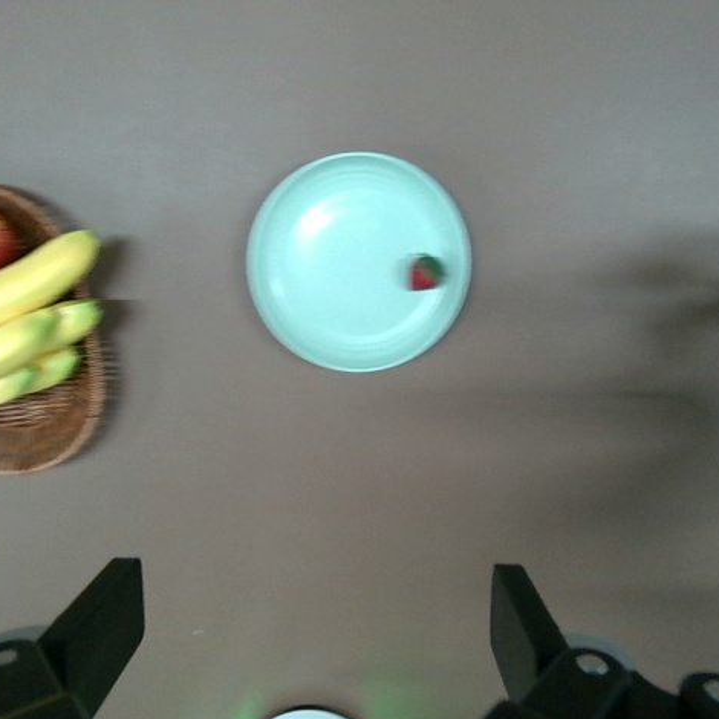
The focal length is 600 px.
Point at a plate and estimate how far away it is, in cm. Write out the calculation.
Pixel: (341, 230)
Endpoints: (247, 261), (470, 261)
Size in the image = 470 - 247 = 223 px
Real size: about 20.5 cm
Depth = focal length * real size / size in the image = 600 * 20.5 / 223 = 55.2 cm
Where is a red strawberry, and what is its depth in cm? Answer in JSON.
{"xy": [427, 271], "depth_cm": 53.9}
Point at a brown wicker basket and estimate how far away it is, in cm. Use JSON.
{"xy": [29, 435], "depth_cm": 59.5}
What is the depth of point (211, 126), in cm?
53.4
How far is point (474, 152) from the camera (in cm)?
54.0
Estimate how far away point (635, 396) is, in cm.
59.5
